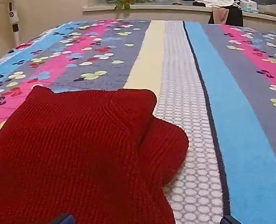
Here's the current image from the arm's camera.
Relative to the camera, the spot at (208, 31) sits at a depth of 54.3 inches.
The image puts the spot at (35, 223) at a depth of 9.2 inches.
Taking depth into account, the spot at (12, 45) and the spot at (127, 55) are 67.1 inches apart.
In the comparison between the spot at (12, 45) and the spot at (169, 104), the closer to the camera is the spot at (169, 104).
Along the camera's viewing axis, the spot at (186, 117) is 20.7 inches out.
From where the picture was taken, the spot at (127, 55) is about 36.7 inches away.
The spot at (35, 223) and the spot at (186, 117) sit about 14.4 inches from each other.
